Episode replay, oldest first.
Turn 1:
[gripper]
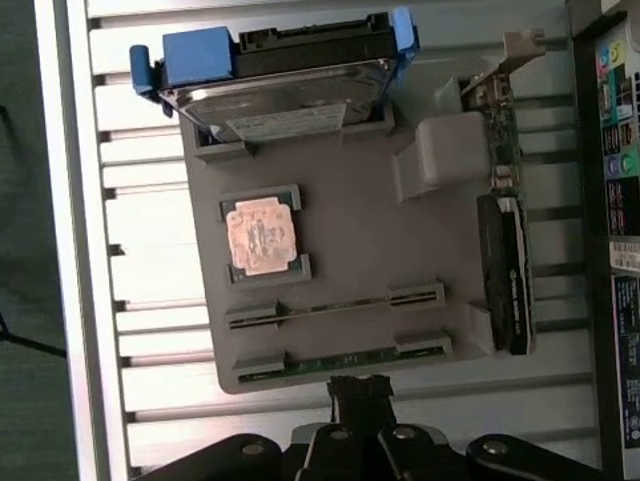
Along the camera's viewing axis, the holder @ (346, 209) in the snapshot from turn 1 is 359 millimeters out.
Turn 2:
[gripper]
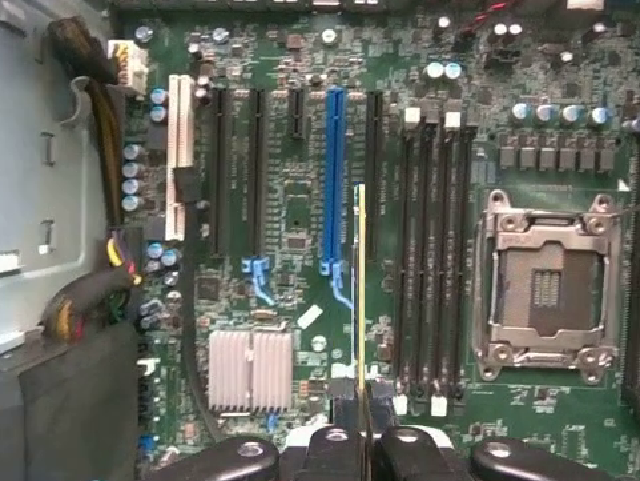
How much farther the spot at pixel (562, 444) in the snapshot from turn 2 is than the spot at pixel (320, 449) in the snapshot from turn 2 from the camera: 180 millimeters.
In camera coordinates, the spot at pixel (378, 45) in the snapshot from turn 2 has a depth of 275 millimeters.
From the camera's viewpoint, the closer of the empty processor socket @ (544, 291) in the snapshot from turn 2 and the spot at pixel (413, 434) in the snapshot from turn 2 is the spot at pixel (413, 434) in the snapshot from turn 2.
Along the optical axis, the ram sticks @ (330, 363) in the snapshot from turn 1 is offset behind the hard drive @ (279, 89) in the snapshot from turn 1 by 136 millimeters.
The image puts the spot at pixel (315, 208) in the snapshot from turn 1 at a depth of 359 millimeters.
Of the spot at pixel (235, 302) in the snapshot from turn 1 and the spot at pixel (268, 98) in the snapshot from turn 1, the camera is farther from the spot at pixel (235, 302) in the snapshot from turn 1.
